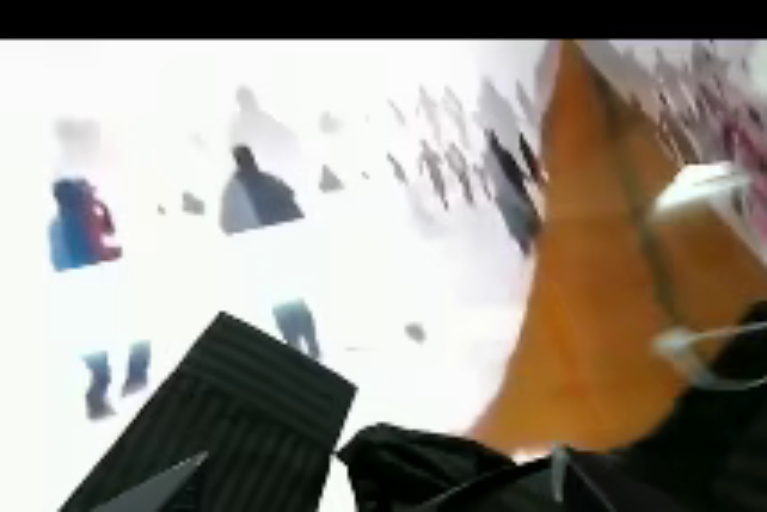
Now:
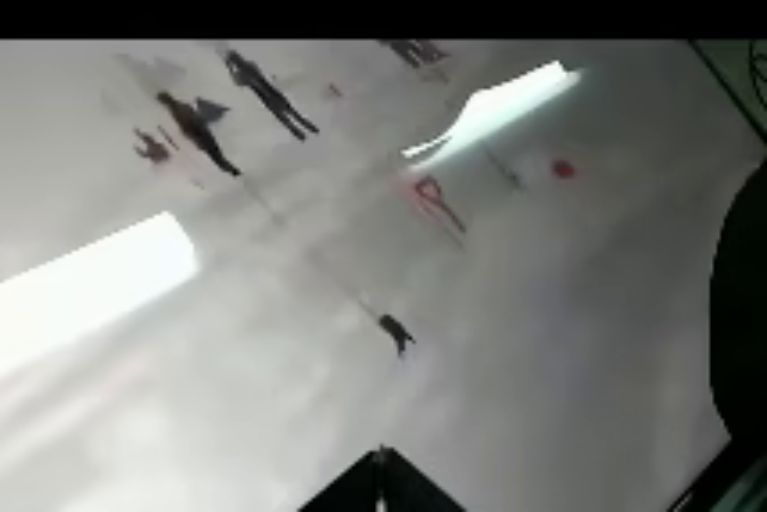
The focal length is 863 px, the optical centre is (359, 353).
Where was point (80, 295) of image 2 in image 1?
[338, 303]
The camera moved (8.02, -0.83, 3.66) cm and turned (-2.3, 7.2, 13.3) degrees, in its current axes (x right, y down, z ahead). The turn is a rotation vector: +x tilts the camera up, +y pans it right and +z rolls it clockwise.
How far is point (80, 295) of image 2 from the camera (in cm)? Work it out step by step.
Match in image 1: (338, 303)
Lens distortion: small
With the camera's turn undone = (338, 303) rotated by (2.3, -7.2, -13.3) degrees = (214, 287)
Parallax in x = 214 − 80 = 134 px
Pixels from centre = 214 − 359 = -145 px
Depth = (focal length × move right − pixels from centre × move ahead) / parallax = (863 × 8.02 − (-145) × 3.66) / 134 = (6921.26 − (-530.7)) / 134 = 7451.96 / 134 = 55.6 cm
